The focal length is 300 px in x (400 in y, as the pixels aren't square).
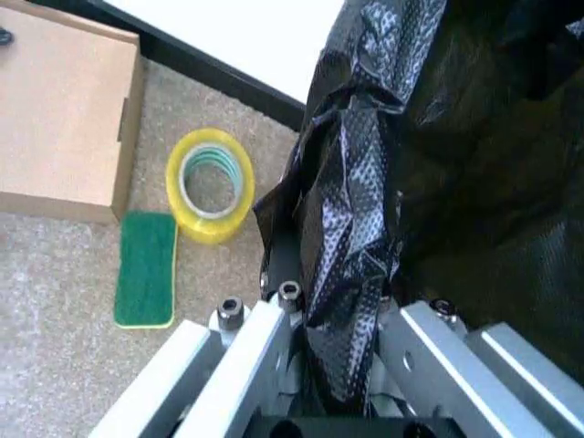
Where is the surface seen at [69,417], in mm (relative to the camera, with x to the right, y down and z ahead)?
(-249, 166, 331)

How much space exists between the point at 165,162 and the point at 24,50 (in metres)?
0.185

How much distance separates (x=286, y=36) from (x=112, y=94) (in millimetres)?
234

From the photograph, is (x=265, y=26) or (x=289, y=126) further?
(x=289, y=126)

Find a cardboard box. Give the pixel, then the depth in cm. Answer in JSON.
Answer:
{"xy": [59, 110], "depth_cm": 35.6}

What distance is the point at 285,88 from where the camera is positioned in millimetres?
465

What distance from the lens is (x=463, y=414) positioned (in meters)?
0.063

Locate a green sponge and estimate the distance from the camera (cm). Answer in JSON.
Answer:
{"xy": [147, 268], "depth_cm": 37.6}

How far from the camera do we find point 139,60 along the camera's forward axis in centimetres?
42.5

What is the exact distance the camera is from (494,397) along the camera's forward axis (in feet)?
0.199

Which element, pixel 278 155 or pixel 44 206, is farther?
pixel 278 155

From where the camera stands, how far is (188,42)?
43.7 cm

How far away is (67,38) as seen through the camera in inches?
14.95

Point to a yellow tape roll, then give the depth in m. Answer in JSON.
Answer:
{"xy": [211, 183], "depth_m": 0.456}

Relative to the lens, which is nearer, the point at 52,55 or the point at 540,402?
the point at 540,402

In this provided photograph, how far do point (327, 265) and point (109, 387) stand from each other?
0.375 meters

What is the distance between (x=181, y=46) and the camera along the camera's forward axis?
439 millimetres

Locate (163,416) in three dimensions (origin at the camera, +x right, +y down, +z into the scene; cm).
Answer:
(-2.8, 3.2, 6.4)

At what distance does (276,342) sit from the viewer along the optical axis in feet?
0.263

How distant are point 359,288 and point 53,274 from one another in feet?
1.366

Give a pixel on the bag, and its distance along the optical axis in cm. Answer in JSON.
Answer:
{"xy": [356, 227], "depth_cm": 8.8}
